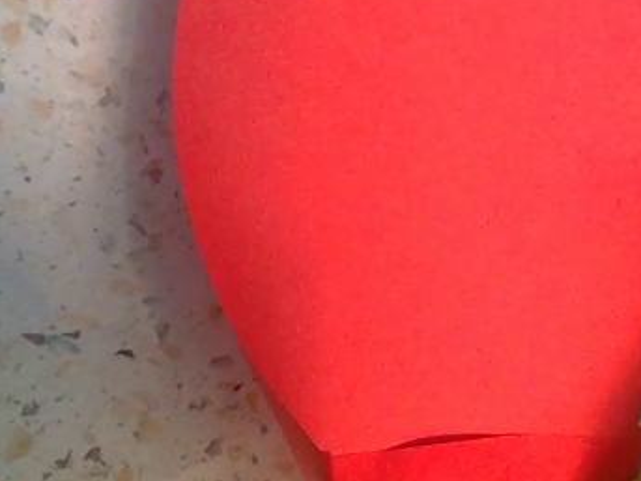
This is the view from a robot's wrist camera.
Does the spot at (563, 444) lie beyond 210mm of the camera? Nope.
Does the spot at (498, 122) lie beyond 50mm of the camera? Yep.
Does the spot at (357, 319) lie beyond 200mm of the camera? Nope.
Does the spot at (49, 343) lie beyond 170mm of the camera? Nope.
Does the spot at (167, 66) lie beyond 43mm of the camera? Yep.
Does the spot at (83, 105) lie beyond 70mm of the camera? Yep.
